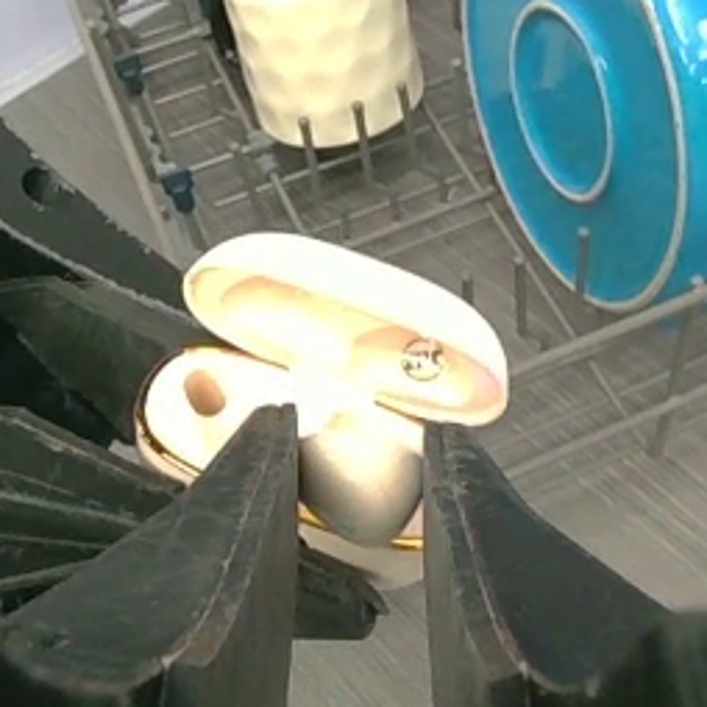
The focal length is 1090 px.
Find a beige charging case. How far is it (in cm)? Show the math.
Location: (327, 329)
Edges: (166, 362), (490, 331)
Size in the image = √((490 - 166)² + (362 - 331)²) = 325 px
Real size ≈ 5.2 cm
Depth = focal length · real size / size in the image = 1090 · 5.2 / 325 = 17.4 cm
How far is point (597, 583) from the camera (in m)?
0.089
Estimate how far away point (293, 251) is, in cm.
16.4
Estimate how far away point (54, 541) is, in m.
0.173
